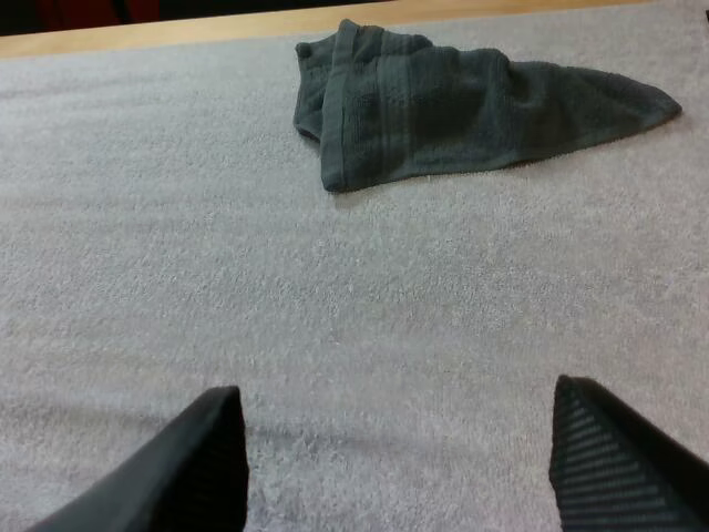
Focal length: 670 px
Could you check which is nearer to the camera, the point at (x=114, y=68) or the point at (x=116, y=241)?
the point at (x=116, y=241)
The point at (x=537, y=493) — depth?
around 330 mm
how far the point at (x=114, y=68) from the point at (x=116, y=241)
around 274 mm
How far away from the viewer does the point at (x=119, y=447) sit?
around 403 mm
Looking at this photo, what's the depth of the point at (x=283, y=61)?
around 686 mm
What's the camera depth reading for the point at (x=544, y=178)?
around 500 mm
